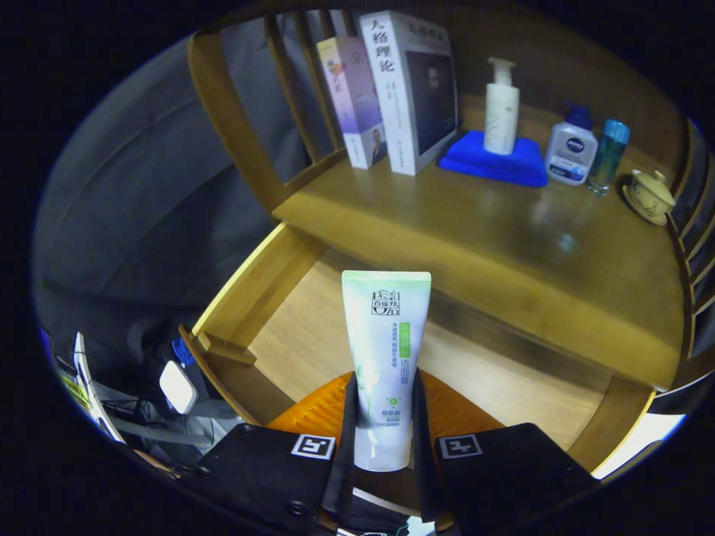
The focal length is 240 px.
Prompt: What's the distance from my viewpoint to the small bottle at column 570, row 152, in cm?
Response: 17.6 cm

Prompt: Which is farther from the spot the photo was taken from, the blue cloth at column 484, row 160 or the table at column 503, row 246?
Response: the blue cloth

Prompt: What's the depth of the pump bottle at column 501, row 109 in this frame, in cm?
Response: 19.9 cm

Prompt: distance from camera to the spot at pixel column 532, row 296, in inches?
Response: 6.2 in

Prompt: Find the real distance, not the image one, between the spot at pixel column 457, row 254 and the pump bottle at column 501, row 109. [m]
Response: 0.235 m

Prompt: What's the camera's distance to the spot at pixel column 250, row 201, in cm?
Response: 78.7 cm

